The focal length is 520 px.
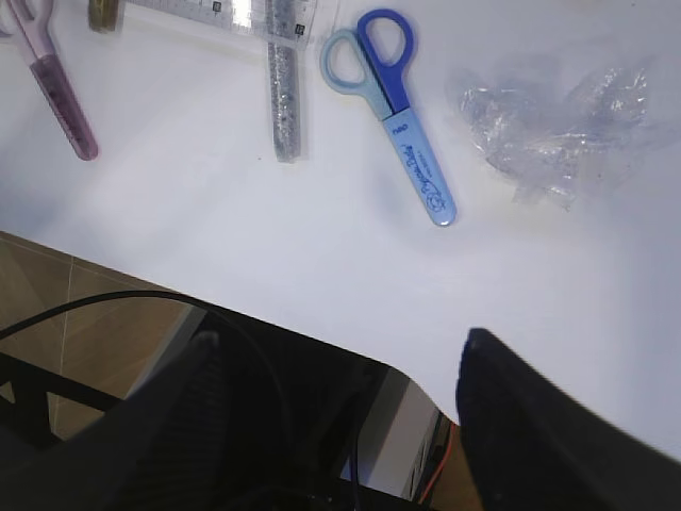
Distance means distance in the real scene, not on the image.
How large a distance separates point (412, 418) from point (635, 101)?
63.1 centimetres

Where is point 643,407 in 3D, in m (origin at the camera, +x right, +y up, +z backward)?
(0.167, -0.096, -0.293)

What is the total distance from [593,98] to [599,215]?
61mm

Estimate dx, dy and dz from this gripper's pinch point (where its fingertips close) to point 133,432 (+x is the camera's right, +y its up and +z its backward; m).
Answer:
(-0.030, -0.004, 0.043)

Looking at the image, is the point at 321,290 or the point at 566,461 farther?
the point at 321,290

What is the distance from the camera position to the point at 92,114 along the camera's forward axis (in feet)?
1.13

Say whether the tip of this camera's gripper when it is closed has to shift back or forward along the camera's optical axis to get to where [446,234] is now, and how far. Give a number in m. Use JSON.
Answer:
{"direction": "forward", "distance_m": 0.181}

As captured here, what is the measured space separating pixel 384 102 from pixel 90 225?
222 mm

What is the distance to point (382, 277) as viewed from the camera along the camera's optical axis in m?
0.32

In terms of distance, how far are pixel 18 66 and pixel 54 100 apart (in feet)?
0.13

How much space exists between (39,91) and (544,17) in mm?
316

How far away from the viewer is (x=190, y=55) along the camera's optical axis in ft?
1.04

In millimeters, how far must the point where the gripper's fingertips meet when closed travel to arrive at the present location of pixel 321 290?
209

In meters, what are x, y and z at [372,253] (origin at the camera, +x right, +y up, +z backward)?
(0.018, -0.011, -0.316)

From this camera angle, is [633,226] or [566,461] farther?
[633,226]

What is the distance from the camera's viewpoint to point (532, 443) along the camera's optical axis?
0.08 m

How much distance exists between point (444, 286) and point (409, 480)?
0.56 metres

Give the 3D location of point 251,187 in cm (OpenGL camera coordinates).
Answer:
(-5.7, 3.0, -32.7)

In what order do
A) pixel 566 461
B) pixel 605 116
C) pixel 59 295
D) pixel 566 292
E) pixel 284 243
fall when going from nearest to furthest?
pixel 566 461, pixel 605 116, pixel 566 292, pixel 284 243, pixel 59 295

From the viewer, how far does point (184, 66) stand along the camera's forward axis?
1.053ft

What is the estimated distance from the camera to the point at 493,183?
289mm

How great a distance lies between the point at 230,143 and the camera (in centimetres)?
32.4

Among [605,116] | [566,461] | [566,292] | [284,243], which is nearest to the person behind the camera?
[566,461]

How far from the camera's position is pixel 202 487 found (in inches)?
4.04

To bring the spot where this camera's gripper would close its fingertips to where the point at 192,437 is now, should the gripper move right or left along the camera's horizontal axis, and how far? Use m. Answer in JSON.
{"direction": "left", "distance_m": 0.026}

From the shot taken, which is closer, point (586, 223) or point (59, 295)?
point (586, 223)

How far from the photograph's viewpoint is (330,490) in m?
0.40
